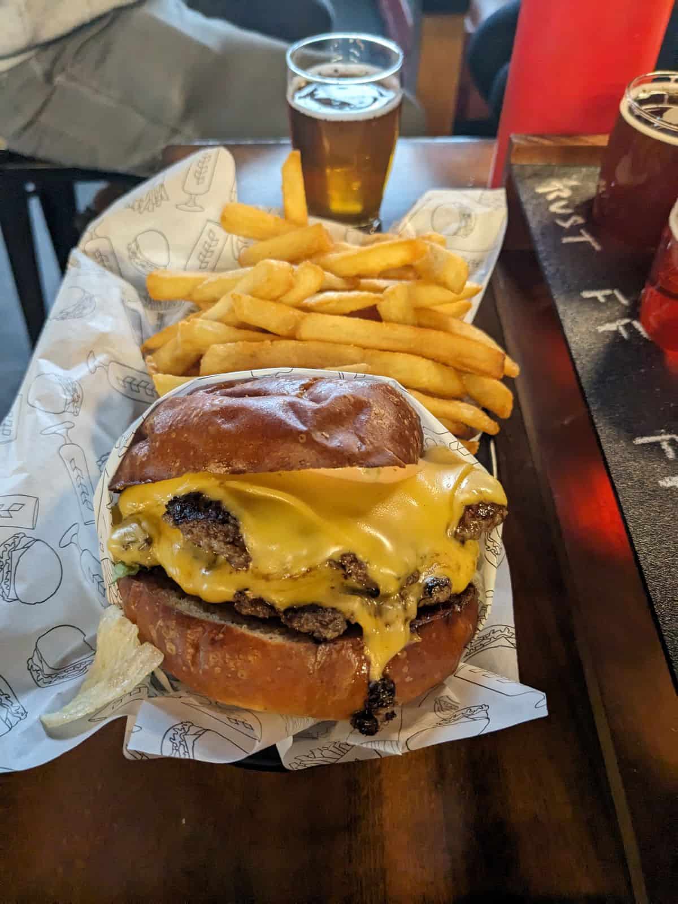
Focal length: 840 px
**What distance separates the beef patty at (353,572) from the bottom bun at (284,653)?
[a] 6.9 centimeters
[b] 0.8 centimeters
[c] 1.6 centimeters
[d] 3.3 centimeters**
[d] 3.3 centimeters

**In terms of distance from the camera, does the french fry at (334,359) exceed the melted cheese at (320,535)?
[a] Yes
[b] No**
[a] Yes

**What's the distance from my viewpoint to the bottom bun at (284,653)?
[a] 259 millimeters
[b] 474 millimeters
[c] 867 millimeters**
[a] 259 millimeters

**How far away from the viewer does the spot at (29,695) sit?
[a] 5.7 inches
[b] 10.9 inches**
[b] 10.9 inches

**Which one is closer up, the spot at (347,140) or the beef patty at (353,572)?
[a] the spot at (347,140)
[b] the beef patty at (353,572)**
[b] the beef patty at (353,572)

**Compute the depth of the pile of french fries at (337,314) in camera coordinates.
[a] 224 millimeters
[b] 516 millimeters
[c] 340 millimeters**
[c] 340 millimeters

